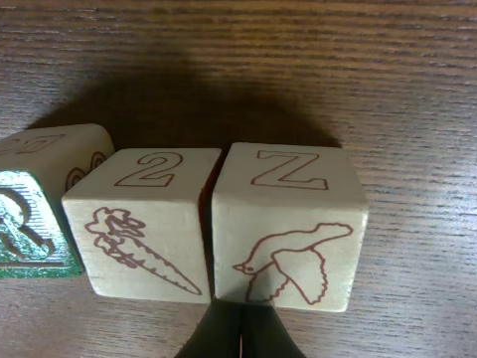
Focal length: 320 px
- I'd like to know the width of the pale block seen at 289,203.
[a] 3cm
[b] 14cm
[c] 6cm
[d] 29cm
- a
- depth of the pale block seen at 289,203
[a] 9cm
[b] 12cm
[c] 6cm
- c
